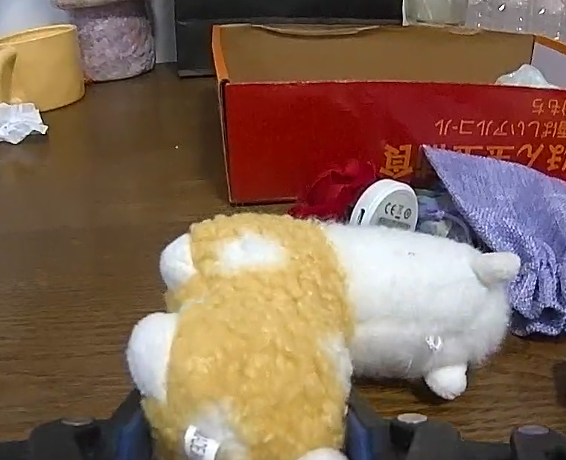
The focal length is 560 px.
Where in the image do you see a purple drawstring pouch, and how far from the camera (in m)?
(526, 237), 0.227 m

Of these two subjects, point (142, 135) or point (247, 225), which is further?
point (142, 135)

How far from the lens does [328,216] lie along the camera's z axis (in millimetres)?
251

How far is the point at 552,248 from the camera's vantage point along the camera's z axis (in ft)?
0.767

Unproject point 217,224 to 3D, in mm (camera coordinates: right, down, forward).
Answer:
(-20, -2, 166)

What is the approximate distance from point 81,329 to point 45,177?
0.603ft

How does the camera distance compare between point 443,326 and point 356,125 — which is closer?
point 443,326

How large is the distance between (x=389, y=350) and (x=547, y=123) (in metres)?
0.212

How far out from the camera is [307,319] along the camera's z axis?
0.451 feet

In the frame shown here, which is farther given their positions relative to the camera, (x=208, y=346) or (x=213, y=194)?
(x=213, y=194)

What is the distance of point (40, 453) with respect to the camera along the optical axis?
0.082m

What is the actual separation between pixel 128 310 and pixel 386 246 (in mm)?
119

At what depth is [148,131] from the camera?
444 mm

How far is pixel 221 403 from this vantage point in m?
0.118

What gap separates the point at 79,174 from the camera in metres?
0.371

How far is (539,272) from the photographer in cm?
21.5

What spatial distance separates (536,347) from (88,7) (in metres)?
0.562

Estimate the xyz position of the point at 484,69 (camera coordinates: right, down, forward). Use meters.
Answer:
(0.205, -0.164, 0.524)

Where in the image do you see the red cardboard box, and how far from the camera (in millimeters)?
(444, 133), 308 millimeters

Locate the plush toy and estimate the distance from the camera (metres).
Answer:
(310, 327), 0.136 metres
